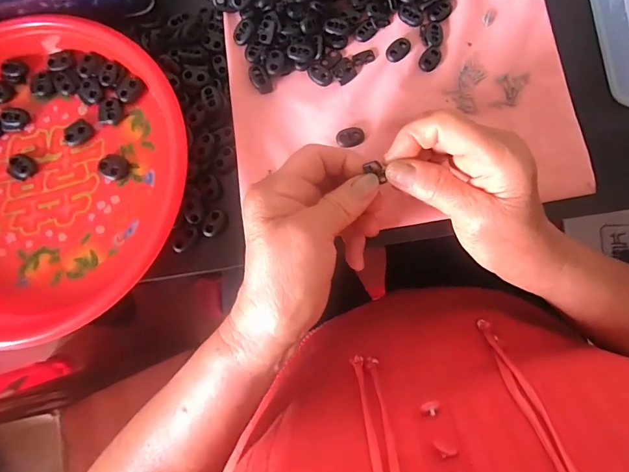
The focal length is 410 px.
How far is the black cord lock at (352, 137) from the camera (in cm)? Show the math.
Edge pixels: (335, 137), (365, 137)
Actual span ≈ 2.3 cm
Apparent span = 365 − 335 = 30 px
Distance = focal length × actual span ÷ apparent span = 410 × 2.3 ÷ 30 = 31.4 cm
